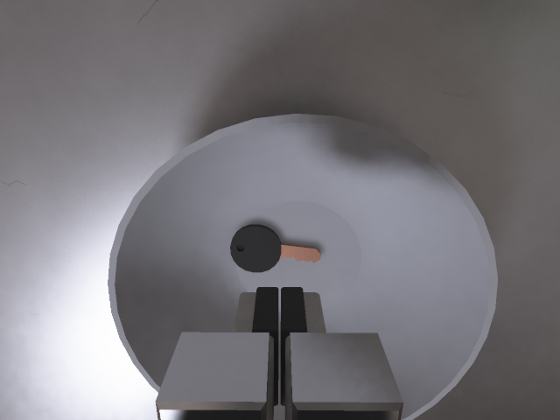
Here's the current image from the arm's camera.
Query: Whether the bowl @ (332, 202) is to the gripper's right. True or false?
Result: True
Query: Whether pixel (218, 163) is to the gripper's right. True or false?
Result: False
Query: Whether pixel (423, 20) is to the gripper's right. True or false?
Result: True
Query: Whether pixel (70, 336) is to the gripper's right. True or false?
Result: False
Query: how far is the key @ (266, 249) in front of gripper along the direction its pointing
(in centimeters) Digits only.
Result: 7.3
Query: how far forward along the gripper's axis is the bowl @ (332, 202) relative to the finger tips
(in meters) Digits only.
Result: 0.075
